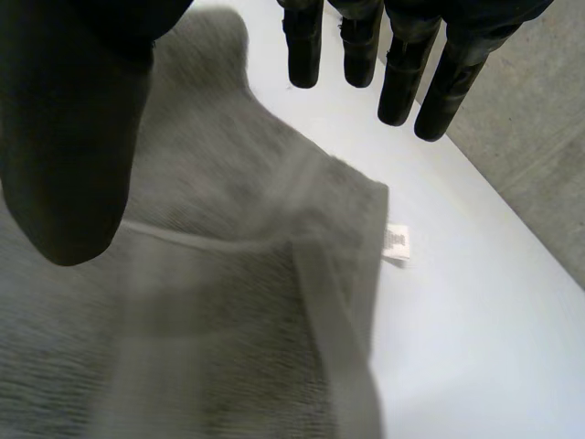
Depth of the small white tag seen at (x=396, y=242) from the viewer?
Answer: Roughly 35.5 cm.
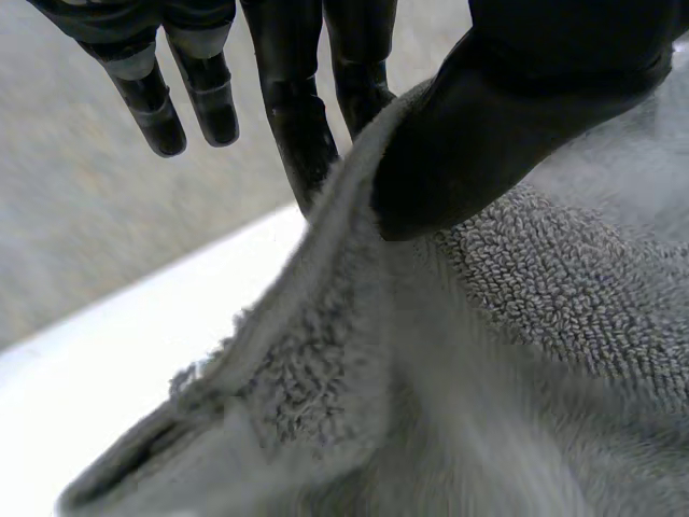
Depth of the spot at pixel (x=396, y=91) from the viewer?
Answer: Roughly 74.6 cm.
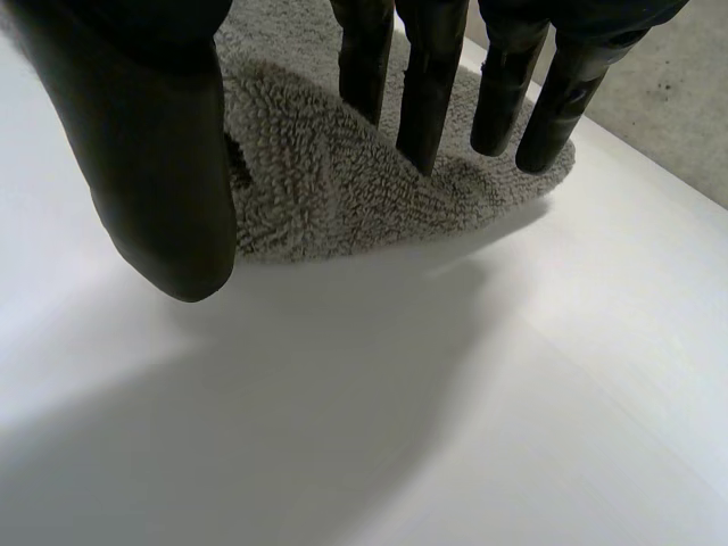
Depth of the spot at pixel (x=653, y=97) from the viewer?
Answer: Roughly 57.1 cm.
